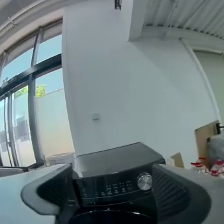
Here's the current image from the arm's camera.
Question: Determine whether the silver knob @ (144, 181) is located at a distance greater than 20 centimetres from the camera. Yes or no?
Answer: yes

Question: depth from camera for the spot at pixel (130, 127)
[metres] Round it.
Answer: approx. 1.23 metres

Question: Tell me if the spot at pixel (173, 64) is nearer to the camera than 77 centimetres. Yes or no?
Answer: no

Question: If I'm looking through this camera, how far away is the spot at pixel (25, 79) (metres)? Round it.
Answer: approx. 1.80 metres

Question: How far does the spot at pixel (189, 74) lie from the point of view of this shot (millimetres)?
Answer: approx. 1379 millimetres

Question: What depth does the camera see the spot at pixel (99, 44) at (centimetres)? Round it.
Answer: approx. 149 centimetres

